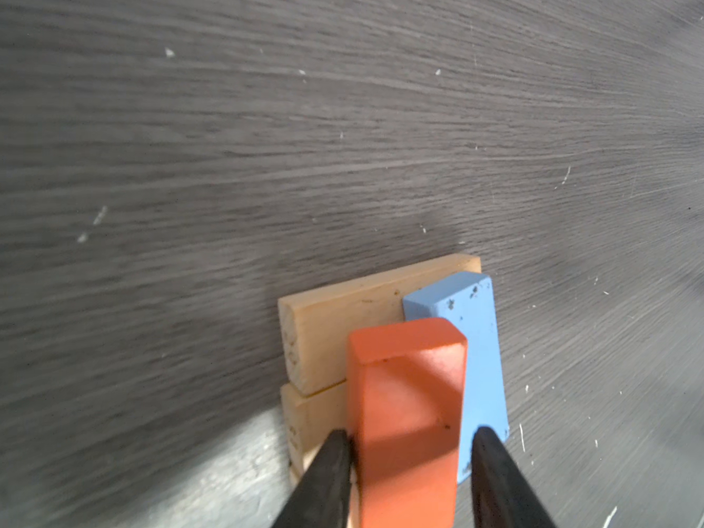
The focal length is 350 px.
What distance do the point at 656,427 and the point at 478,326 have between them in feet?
1.02

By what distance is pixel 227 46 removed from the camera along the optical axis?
98mm

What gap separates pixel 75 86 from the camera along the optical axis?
86 millimetres

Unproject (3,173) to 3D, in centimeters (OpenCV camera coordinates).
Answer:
(-6.9, -1.7, 8.3)

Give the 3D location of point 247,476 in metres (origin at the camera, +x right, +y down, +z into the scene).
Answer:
(-0.029, 0.058, 0.113)

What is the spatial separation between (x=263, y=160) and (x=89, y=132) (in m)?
0.04

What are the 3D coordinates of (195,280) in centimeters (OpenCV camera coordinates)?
(-4.0, 0.4, 10.1)

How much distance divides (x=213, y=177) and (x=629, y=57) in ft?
0.87

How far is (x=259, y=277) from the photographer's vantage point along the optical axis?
10.8cm

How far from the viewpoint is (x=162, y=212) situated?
9.6 centimetres

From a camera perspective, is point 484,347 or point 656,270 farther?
point 656,270

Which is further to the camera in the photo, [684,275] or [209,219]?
[684,275]

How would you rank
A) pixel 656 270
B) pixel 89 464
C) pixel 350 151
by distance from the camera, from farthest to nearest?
pixel 656 270
pixel 350 151
pixel 89 464

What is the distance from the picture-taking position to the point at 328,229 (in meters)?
0.12

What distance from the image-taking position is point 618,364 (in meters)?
0.23

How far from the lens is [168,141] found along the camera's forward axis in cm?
9.4

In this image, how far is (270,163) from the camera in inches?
4.17

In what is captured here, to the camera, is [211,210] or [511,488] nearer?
[511,488]

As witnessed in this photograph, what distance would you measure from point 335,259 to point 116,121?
64 mm

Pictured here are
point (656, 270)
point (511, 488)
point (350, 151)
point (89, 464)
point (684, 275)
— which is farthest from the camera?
point (684, 275)

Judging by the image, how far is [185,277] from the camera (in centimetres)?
9.9

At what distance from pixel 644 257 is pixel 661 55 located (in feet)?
0.48

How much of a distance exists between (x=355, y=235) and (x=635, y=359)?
0.870 ft
